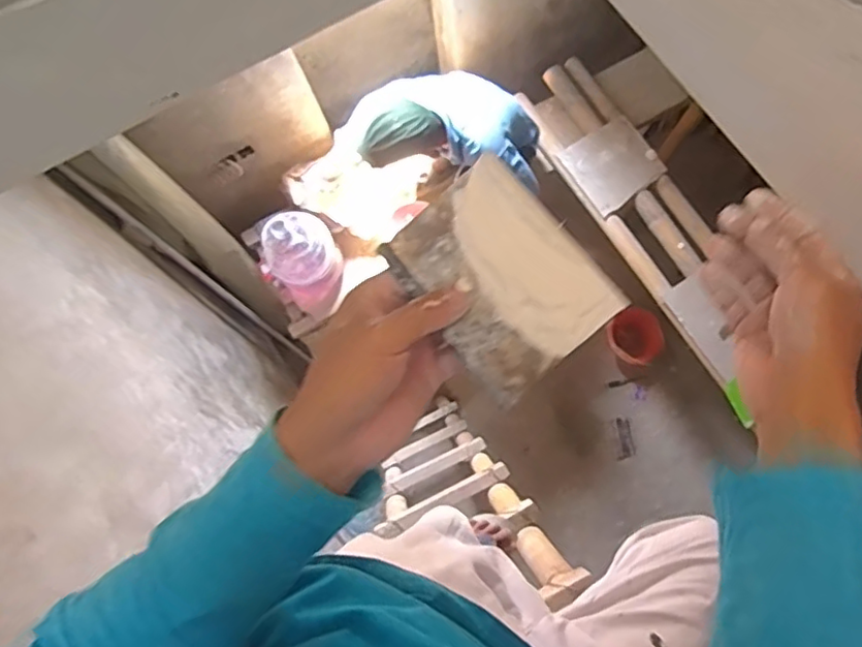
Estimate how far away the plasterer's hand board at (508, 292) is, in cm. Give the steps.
Opposite edges: (431, 201), (569, 355)
Real size ≈ 11.8 cm
Apparent size = √((569 − 431)² + (355 − 201)²) = 207 px
Focal length ≈ 640 px
Distance = focal length × real size ÷ apparent size = 640 × 11.8 ÷ 207 = 36.5 cm
